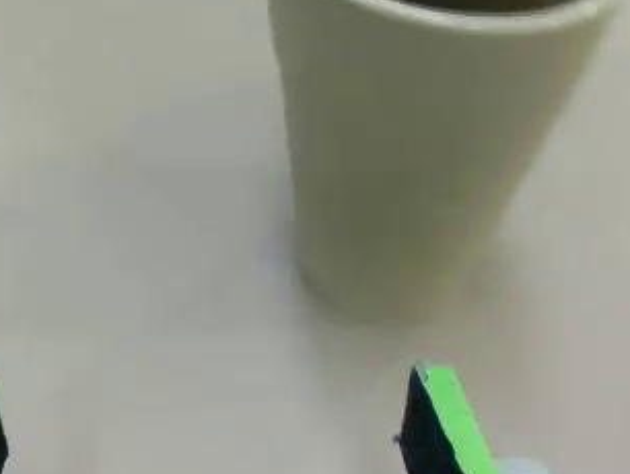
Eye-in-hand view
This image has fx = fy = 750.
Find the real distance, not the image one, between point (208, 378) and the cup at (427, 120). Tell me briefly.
About 14.0 cm apart.

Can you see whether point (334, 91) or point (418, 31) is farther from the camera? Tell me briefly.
Point (334, 91) sits farther back.

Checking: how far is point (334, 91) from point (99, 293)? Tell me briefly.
About 15.0 cm, straight-line.

